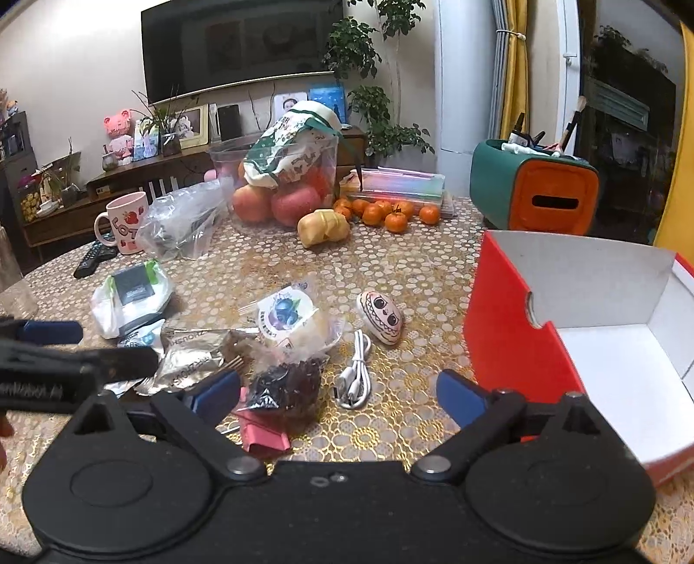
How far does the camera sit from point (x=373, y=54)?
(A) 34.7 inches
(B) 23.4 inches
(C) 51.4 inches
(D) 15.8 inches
C
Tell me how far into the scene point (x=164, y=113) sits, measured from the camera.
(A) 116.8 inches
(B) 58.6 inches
B
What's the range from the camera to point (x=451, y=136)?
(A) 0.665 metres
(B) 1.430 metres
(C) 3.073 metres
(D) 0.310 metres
B
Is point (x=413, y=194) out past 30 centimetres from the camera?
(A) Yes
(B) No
A
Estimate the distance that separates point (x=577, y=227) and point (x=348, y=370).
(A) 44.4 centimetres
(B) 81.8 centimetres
A
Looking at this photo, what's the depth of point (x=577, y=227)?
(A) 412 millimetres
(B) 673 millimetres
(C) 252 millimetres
A
